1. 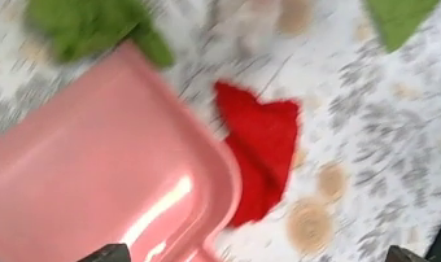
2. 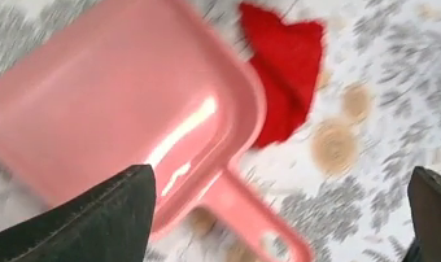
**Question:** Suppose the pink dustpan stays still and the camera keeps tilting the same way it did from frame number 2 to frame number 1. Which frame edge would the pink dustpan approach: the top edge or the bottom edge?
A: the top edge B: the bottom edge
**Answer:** B

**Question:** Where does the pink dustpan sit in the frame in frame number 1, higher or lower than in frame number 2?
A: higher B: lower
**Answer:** B

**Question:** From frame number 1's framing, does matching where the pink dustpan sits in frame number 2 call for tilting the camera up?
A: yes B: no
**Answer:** B

